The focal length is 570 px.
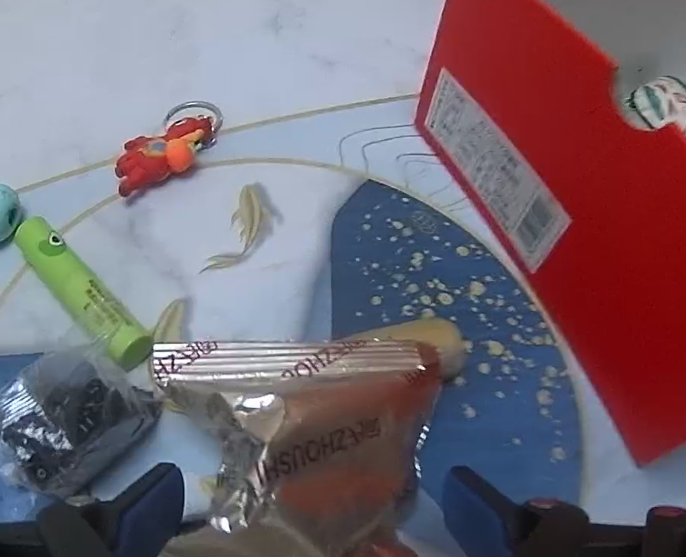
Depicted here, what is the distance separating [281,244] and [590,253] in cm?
12.7

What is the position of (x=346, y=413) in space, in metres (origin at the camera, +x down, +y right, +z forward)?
(0.034, 0.001, 0.141)

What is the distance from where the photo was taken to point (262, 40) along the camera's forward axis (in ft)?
1.09

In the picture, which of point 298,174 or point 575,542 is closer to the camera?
point 575,542

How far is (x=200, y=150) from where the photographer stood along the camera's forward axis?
0.885 feet

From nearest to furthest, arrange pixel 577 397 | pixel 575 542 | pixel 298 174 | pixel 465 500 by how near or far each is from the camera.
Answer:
pixel 575 542 < pixel 465 500 < pixel 577 397 < pixel 298 174

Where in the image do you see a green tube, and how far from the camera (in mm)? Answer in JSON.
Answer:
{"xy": [80, 292], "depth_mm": 199}

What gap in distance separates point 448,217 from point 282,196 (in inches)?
3.06

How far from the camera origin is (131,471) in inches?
7.03

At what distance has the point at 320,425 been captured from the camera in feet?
0.45

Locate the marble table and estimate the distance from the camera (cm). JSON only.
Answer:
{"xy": [100, 35], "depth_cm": 32.2}

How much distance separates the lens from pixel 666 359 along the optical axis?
18.3 cm

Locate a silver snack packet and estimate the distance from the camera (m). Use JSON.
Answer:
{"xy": [322, 449], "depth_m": 0.136}

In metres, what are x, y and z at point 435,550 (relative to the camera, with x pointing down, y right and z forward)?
(0.092, 0.033, 0.179)

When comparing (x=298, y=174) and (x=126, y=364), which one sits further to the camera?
(x=298, y=174)

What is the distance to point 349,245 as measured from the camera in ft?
0.81

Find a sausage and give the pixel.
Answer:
(430, 334)

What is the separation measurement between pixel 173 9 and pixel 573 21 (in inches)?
9.90

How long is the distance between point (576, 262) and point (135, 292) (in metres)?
0.18

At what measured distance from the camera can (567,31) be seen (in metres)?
0.18

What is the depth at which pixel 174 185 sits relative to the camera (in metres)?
0.25

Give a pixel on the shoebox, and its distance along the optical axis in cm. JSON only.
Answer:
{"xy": [598, 219], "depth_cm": 20.0}
